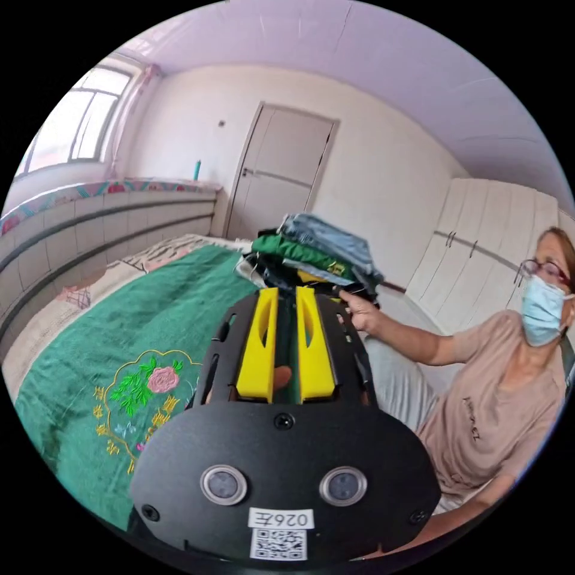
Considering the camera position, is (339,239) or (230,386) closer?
(230,386)

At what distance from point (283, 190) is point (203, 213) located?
3.849ft

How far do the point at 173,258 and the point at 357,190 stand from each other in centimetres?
246.4

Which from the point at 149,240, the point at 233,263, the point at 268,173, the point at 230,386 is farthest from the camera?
the point at 268,173

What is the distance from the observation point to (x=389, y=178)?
1.919m

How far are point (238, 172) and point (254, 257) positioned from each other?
2.089 metres

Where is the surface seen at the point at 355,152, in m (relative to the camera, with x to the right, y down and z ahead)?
(0.938, -1.987, 1.789)

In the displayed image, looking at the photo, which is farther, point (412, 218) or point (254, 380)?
point (412, 218)

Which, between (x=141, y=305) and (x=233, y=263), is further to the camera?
(x=233, y=263)

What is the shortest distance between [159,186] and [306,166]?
73.57 inches

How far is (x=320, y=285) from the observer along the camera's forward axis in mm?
614

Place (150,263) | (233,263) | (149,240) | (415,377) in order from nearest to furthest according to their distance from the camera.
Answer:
(415,377), (150,263), (233,263), (149,240)

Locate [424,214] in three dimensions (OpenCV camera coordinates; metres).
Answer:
(2.286, -1.312, 2.121)

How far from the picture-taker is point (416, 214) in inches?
84.25

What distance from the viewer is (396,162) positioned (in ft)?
5.807

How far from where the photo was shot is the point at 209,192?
6.278 ft

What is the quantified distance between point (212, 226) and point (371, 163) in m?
2.590

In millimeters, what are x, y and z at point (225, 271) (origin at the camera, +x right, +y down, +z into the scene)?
(-288, -92, 721)

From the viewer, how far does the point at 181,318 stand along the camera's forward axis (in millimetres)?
418

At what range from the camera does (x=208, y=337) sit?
0.401 metres

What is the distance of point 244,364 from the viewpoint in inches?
2.81

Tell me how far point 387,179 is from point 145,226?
307.1 centimetres

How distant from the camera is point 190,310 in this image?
45.8cm
